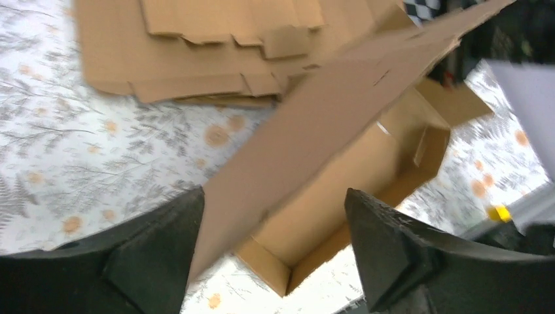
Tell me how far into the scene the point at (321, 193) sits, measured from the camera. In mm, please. Depth: 448mm.
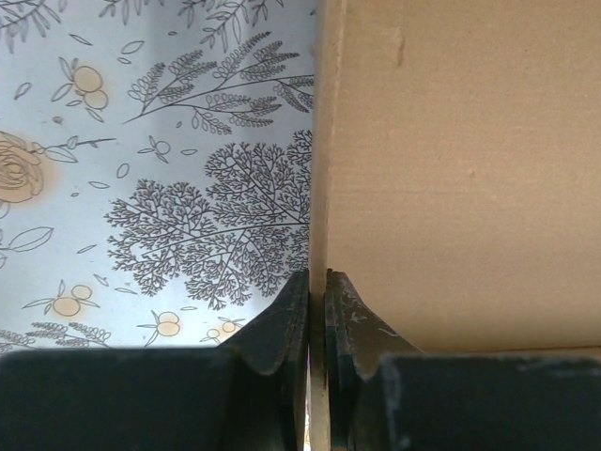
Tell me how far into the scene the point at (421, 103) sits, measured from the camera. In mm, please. Depth: 160mm.
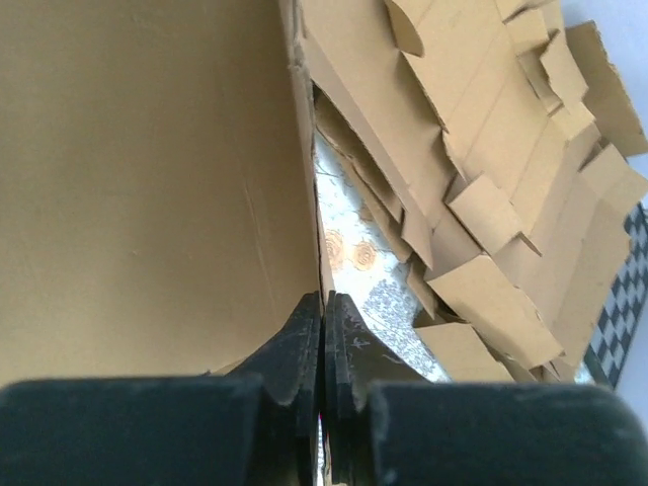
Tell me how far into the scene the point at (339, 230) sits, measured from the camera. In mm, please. Depth: 370mm.
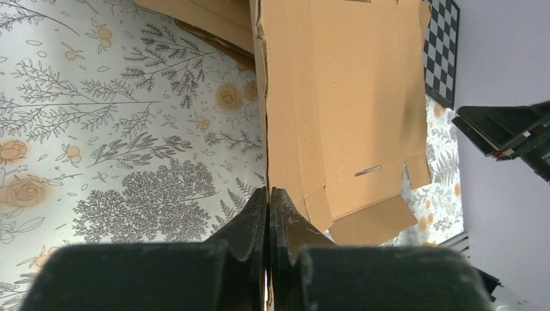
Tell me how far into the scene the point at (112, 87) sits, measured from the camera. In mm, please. Depth: 307mm.
